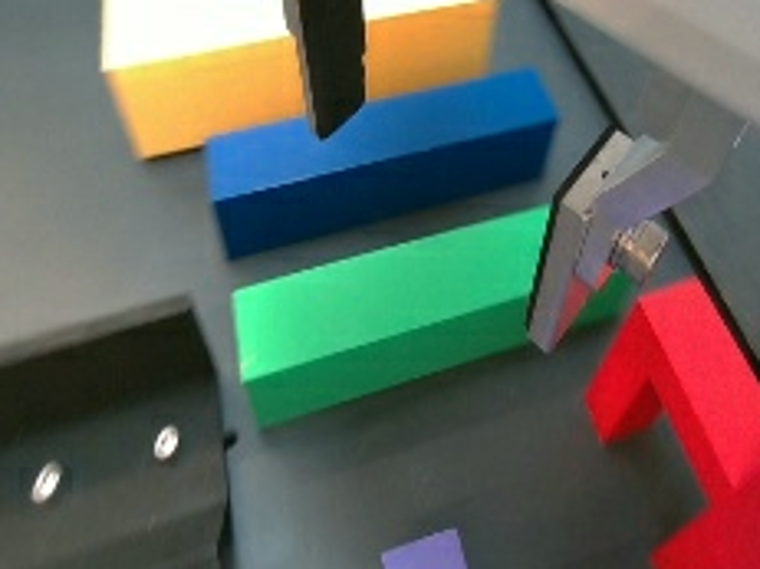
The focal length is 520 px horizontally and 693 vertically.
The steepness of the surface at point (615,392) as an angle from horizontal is 90°.
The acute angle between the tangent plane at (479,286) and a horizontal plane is 0°.
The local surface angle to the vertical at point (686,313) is 90°.
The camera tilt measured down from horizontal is 53°.
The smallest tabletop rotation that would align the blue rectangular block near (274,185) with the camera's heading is 74°.
